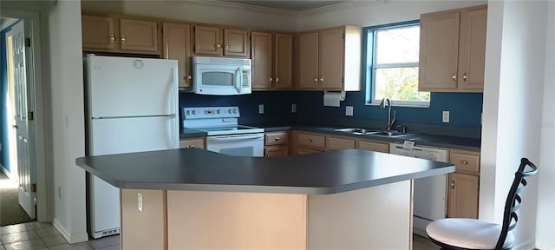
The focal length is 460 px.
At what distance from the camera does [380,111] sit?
197 inches

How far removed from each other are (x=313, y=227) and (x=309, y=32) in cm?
353

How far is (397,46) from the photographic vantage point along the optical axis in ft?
16.0

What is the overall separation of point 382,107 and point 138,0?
9.09 ft

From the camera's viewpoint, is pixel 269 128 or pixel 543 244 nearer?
pixel 543 244

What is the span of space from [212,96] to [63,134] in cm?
178

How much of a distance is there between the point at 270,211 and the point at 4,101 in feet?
19.6

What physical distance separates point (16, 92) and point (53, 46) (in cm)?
127

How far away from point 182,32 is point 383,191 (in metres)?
3.02

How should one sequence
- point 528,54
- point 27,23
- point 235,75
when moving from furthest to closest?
point 235,75 → point 27,23 → point 528,54

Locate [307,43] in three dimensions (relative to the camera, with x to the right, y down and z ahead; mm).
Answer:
(347, -940, 5375)

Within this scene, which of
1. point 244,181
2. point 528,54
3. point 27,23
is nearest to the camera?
point 244,181

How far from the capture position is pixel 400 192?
2539 mm

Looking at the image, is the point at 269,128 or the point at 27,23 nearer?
the point at 27,23

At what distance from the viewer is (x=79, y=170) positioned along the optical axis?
12.8 ft

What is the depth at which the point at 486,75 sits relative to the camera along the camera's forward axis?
3.31 m

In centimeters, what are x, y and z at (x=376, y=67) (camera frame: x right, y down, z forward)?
(108, -63, 507)

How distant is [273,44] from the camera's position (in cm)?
543

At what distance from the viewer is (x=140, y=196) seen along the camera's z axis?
242 centimetres

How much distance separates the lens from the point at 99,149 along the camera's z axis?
12.8 ft

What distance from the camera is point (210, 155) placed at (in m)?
2.83

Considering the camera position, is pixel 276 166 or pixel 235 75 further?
pixel 235 75

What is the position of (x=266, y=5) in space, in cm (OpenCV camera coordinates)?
(-13, -141, 549)
